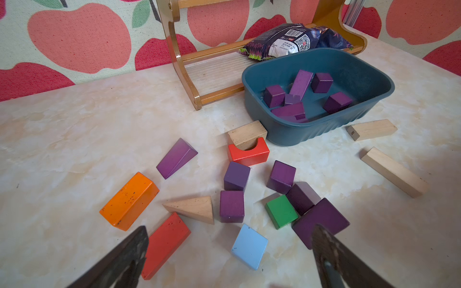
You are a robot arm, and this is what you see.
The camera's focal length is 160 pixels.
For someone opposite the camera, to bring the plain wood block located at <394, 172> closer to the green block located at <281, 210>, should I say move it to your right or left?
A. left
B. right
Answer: B
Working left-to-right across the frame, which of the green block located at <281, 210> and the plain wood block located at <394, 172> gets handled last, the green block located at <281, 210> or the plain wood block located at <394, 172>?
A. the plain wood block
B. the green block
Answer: A
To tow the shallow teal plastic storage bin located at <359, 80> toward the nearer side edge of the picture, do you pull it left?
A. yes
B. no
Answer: B
